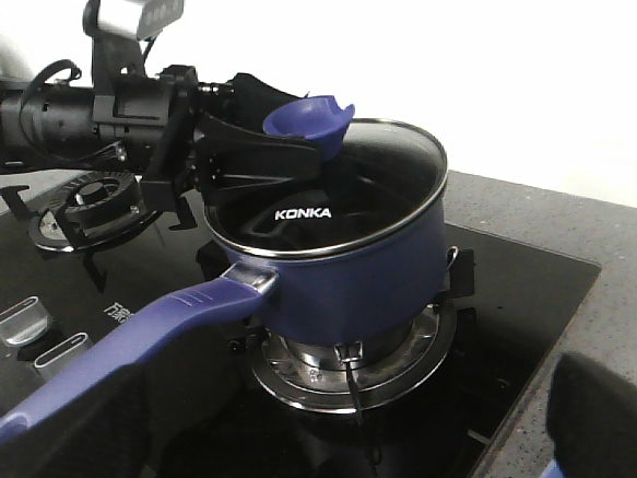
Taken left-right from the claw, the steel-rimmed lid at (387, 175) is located 2.5 cm to the right.
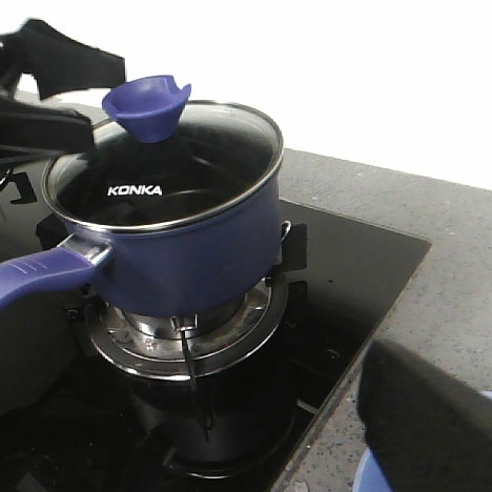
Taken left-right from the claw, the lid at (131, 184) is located 2.4 cm to the left.
